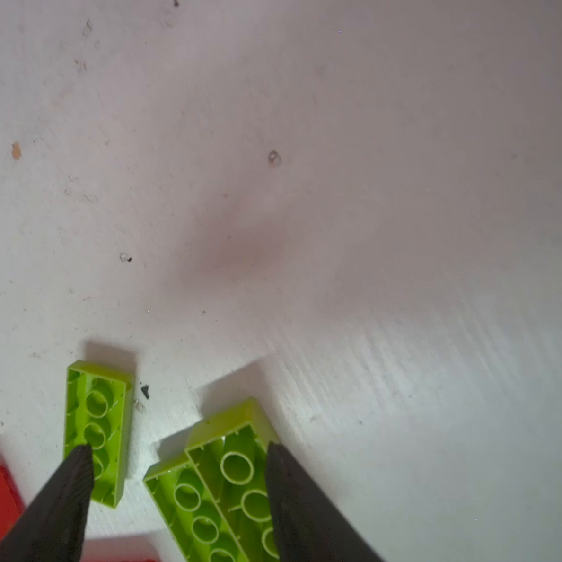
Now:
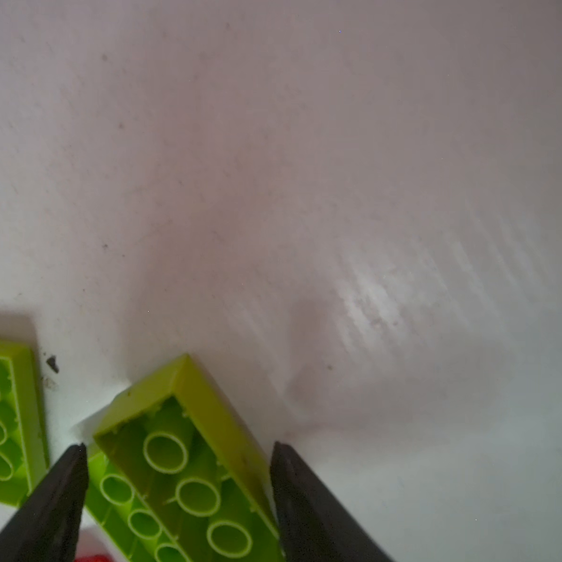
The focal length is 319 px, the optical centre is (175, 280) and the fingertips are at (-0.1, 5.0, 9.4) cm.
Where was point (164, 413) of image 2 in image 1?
[239, 437]
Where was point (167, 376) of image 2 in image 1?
[242, 411]
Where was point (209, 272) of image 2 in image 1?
[277, 341]
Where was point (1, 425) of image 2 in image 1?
[102, 433]
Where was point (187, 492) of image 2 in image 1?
[250, 501]
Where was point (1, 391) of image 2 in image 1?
[108, 407]
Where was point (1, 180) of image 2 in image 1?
[135, 257]
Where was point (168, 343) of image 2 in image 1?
[240, 388]
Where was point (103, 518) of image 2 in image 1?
[171, 521]
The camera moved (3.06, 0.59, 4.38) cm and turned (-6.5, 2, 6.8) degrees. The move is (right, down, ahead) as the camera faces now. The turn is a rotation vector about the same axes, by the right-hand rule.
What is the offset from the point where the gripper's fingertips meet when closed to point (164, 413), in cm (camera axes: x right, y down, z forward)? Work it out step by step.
In image 1: (239, 437)
Lens distortion: small
Corrected for the turn = (239, 437) rotated by (6.5, -2, -6.8) degrees = (240, 386)
Parallax in x = 240 - 164 = 76 px
Pixels from centre = 240 - 175 = 65 px
Depth = (focal length * move right - pixels from centre * move ahead) / parallax = (319 * 3.06 - 65 * 4.38) / 76 = (976.14 - 284.7) / 76 = 691.44 / 76 = 9.1 cm
Right of the camera ~ -0.3 cm
Down from the camera ~ 3.5 cm
From the fingertips = (right, down, depth) - fingertips = (-0.3, 3.5, 9.1) - (-0.1, 5.0, 9.4) = (-0.2, -1.5, -0.3) cm
If I closed now, would that point be between the fingertips? maybe
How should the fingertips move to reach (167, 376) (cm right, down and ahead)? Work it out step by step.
In image 1: (242, 411)
Lens distortion: small
Corrected for the turn = (242, 411) rotated by (6.5, -2, -6.8) degrees = (240, 362)
Parallax in x = 240 - 167 = 73 px
Pixels from centre = 240 - 175 = 65 px
Depth = (focal length * move right - pixels from centre * move ahead) / parallax = (319 * 3.06 - 65 * 4.38) / 73 = (976.14 - 284.7) / 73 = 691.44 / 73 = 9.5 cm
Right of the camera ~ -0.2 cm
Down from the camera ~ 2.7 cm
From the fingertips = (right, down, depth) - fingertips = (-0.2, 2.7, 9.5) - (-0.1, 5.0, 9.4) = (-0.1, -2.3, 0.1) cm
If I closed now, would that point be between the fingertips? no
